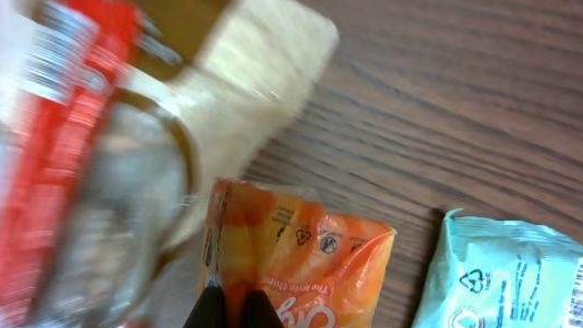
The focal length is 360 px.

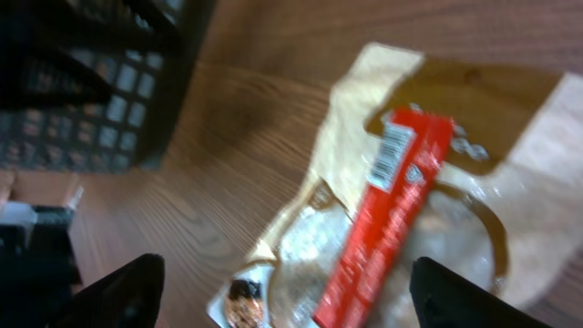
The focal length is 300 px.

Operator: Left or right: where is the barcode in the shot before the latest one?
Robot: Left.
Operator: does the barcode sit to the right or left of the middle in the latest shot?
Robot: Right.
